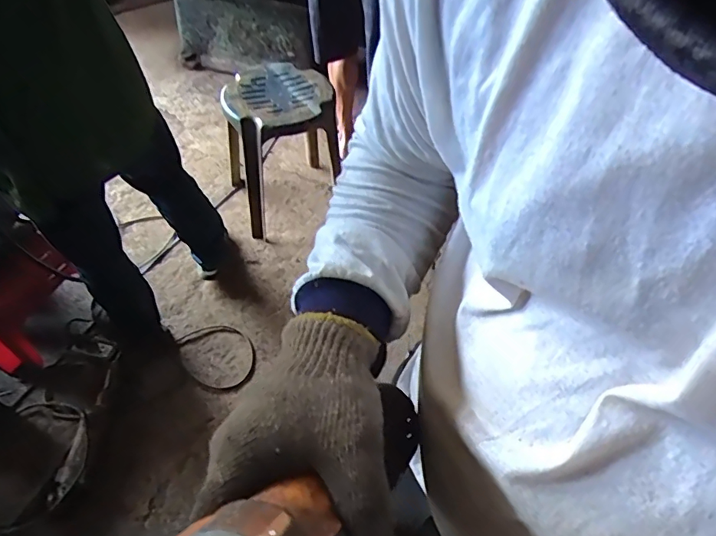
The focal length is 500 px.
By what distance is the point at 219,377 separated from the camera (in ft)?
4.409

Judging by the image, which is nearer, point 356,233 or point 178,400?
point 356,233

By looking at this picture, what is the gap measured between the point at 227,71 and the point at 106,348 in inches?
56.84

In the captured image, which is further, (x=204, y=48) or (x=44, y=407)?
(x=204, y=48)

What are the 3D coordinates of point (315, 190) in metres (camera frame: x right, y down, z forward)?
(-0.154, -0.282, 1.809)

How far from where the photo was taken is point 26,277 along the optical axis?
1230 mm

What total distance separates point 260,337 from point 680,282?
4.310ft

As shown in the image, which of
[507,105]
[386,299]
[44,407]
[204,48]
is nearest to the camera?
[507,105]

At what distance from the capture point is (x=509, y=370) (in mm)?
276

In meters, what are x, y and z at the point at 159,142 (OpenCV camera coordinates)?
(-0.454, -0.287, 1.143)

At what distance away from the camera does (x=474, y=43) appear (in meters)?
0.229

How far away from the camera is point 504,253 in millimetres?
248

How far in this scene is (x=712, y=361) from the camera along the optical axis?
17.7cm

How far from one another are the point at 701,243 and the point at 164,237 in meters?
1.624

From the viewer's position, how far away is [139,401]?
126.3 cm

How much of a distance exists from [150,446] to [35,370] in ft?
1.293

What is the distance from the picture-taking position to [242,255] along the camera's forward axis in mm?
1604

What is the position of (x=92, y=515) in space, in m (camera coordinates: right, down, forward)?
(-0.575, 0.537, 1.081)

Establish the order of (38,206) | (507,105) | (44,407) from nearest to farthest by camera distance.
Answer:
1. (507,105)
2. (38,206)
3. (44,407)

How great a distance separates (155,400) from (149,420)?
0.057 m

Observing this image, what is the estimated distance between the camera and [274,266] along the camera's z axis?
62.47 inches

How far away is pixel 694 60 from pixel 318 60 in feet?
4.821

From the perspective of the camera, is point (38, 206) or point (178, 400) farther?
point (178, 400)
